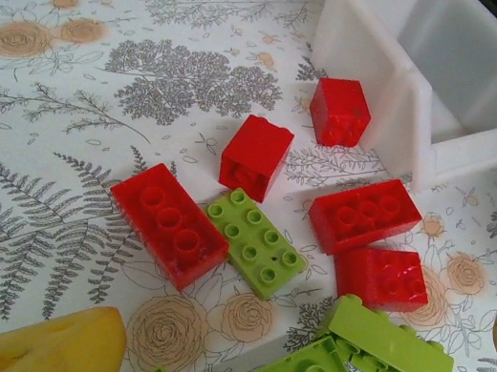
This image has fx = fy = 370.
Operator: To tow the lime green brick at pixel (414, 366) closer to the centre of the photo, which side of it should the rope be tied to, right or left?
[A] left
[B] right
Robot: [A]
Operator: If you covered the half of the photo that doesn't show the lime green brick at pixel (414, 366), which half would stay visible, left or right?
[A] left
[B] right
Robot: [B]
